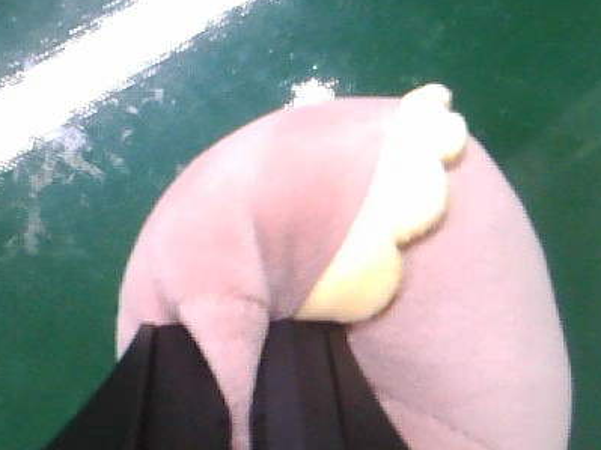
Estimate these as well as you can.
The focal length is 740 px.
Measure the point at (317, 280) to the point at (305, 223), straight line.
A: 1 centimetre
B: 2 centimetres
A
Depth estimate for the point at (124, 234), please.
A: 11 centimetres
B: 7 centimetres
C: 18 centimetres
C
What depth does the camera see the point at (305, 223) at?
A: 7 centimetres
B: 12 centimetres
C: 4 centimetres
B
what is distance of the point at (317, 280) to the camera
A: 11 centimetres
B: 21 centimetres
A
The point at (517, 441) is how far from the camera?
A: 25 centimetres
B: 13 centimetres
B
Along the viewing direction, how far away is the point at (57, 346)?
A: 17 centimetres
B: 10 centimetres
A
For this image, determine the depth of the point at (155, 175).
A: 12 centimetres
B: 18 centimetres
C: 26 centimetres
B
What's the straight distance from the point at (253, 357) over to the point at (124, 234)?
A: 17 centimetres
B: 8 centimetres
B
